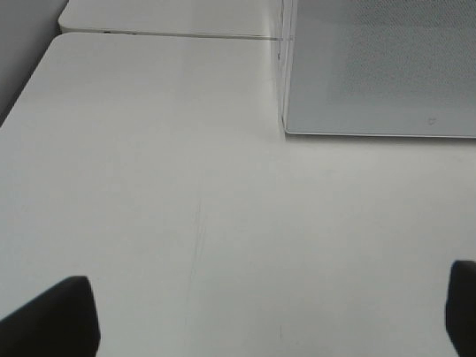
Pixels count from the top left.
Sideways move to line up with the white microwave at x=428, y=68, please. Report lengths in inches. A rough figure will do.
7 in to the right
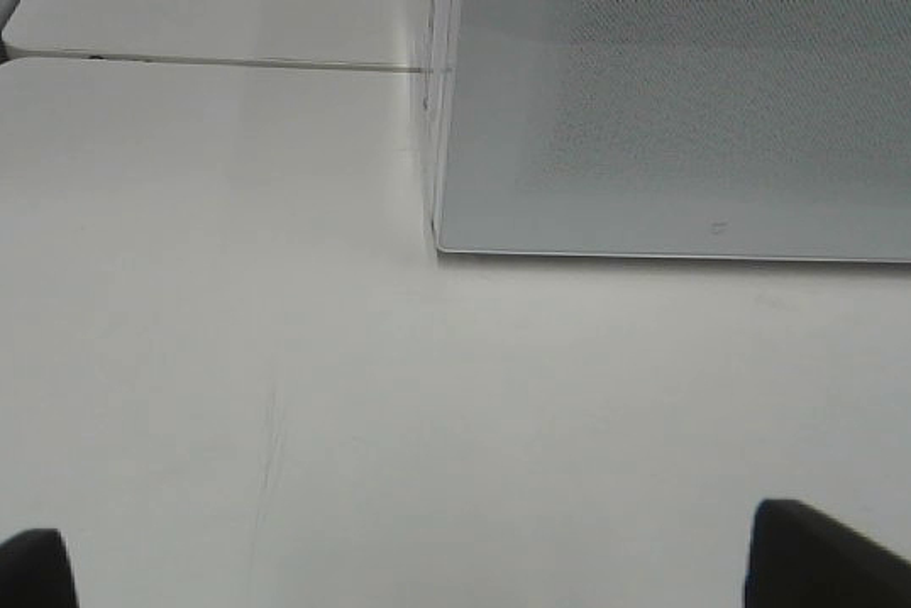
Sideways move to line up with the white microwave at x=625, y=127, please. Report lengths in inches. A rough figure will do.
5 in to the right
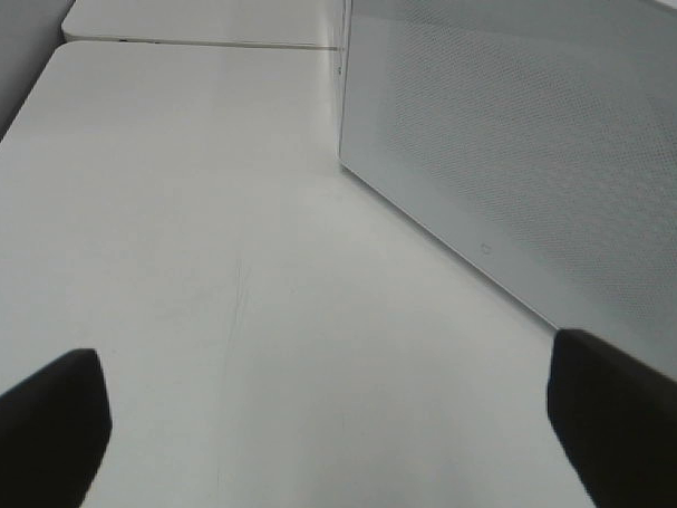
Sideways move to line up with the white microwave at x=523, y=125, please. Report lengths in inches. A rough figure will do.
5 in to the right
